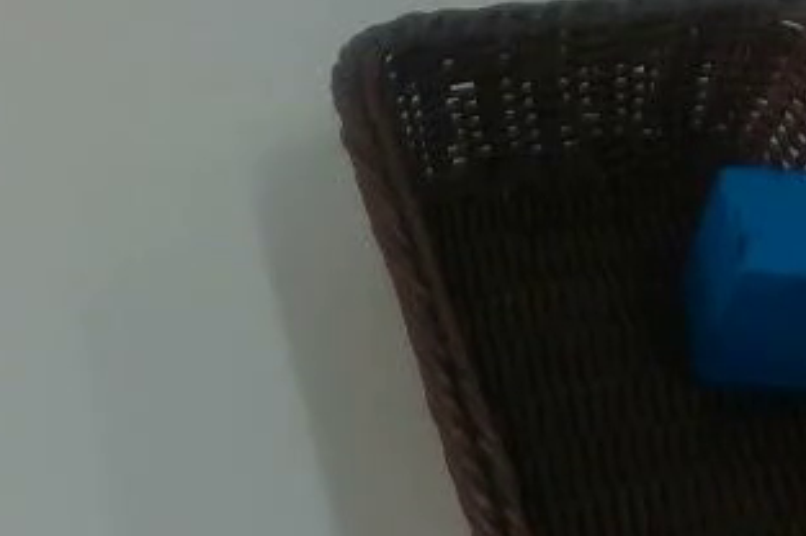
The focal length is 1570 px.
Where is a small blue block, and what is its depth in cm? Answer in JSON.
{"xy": [791, 284], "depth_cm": 48.9}
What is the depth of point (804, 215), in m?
0.504
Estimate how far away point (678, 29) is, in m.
0.577
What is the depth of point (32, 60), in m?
0.666
